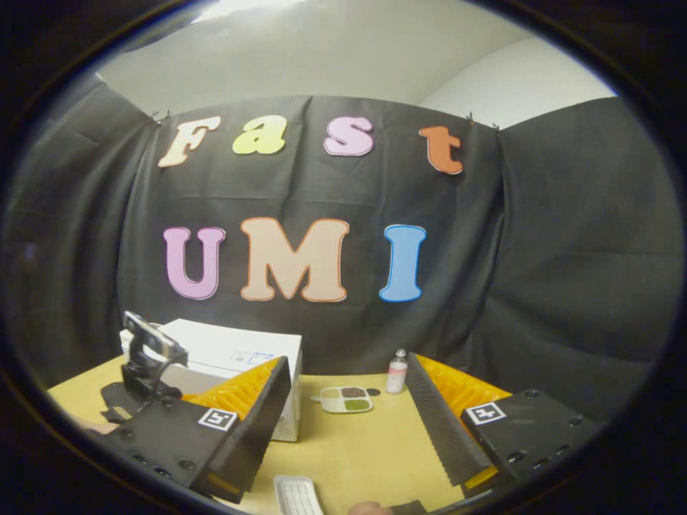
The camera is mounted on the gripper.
> Depth to the spot at (156, 263), please.
Options: 27.2 in | 12.6 in
27.2 in
> What's the depth to the spot at (376, 315)?
Options: 50.5 in | 13.9 in | 21.4 in | 32.8 in
32.8 in
> Distance of the spot at (169, 260) from the lens?
Options: 14.1 in | 27.7 in
27.7 in
> From the camera, how far is the spot at (469, 177)?
Options: 34.2 in | 15.9 in
34.2 in
